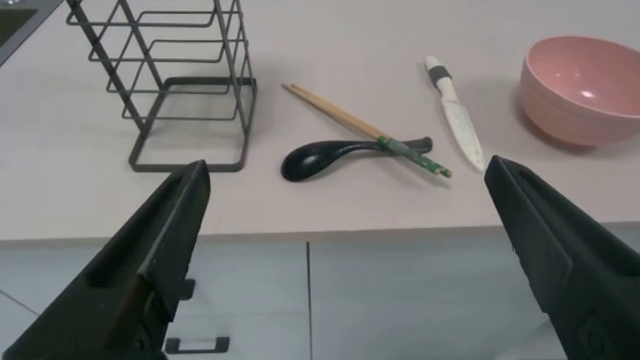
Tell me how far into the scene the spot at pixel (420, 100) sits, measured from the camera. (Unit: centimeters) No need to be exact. 47
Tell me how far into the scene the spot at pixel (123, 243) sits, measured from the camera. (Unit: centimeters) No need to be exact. 9
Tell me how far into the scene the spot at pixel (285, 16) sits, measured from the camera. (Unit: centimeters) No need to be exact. 61
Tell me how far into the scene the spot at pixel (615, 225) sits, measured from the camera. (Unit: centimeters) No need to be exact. 36
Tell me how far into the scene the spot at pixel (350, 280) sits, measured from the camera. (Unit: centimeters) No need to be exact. 45
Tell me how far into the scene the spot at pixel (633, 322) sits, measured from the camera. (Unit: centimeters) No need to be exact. 7
